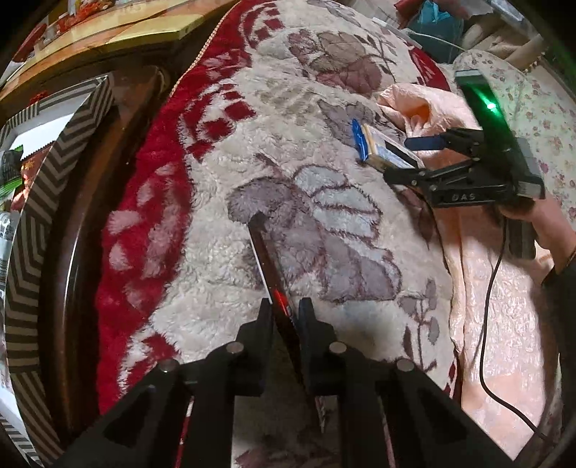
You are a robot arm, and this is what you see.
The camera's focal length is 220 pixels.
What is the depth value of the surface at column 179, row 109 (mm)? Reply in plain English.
Close to 173 mm.
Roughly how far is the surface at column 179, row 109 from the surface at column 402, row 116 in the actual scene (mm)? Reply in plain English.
roughly 325 mm
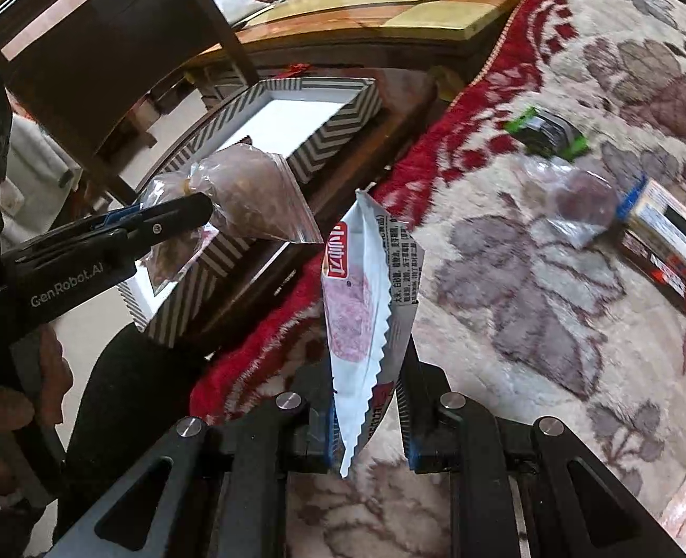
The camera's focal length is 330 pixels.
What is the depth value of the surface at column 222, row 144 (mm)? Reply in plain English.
Close to 412 mm.
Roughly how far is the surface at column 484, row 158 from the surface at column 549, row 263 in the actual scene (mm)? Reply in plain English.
roughly 112 mm
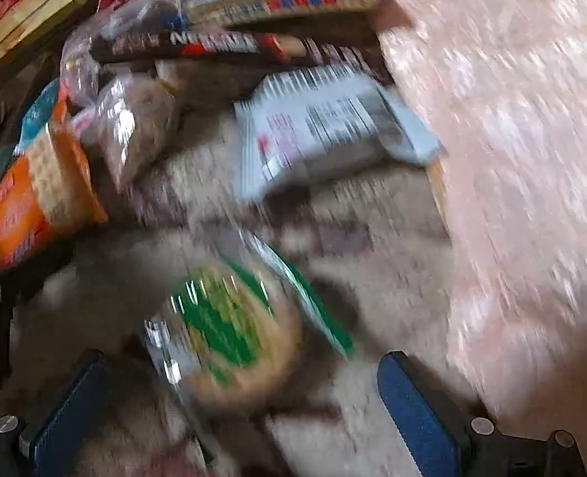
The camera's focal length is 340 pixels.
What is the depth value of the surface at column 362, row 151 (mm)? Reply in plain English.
Close to 118 mm.
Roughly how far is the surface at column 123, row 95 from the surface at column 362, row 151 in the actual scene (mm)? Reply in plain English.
roughly 115 mm
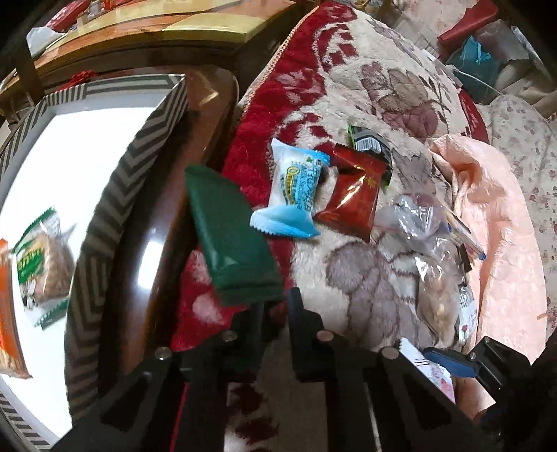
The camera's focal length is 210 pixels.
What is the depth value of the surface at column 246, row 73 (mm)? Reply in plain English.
Close to 348 mm.
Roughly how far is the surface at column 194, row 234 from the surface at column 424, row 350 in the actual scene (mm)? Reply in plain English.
roughly 200 mm
